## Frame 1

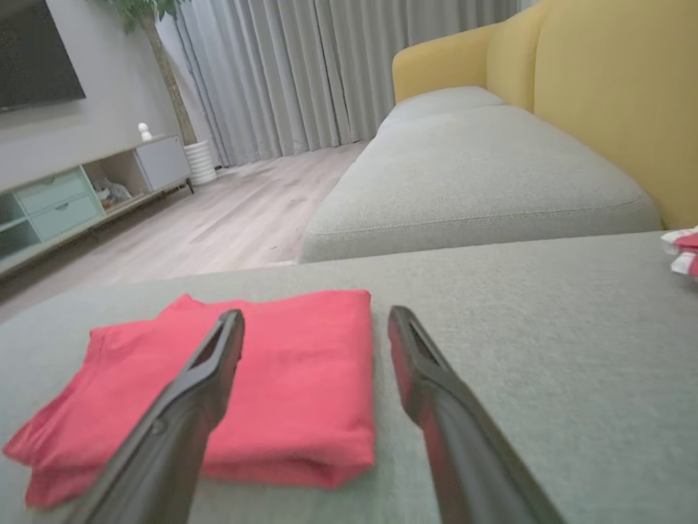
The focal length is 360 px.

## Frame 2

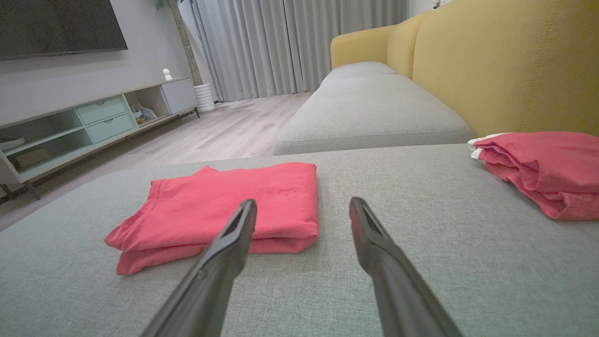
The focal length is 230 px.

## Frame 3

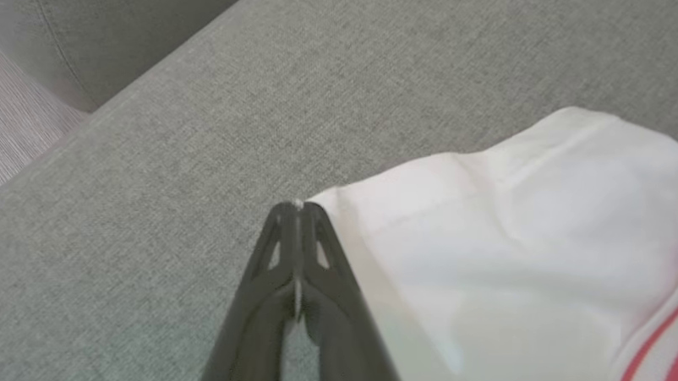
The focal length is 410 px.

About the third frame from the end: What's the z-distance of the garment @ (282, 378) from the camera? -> 0.19 m
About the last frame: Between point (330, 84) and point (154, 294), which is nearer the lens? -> Point (154, 294)
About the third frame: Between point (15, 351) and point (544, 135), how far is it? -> 0.18 m
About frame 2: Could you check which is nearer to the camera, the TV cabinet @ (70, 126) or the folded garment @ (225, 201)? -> The folded garment
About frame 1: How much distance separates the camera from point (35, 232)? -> 1.71 m
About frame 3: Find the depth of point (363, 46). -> 0.15 m
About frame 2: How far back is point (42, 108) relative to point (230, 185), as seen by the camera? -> 1.36 m
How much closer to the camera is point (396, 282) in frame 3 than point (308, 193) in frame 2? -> 0.12 m
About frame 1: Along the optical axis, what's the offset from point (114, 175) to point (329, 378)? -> -2.30 m
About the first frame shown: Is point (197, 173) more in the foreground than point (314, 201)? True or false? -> False
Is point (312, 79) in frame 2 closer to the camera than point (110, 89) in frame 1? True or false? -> False
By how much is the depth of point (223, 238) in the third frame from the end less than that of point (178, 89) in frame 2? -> 0.82 m
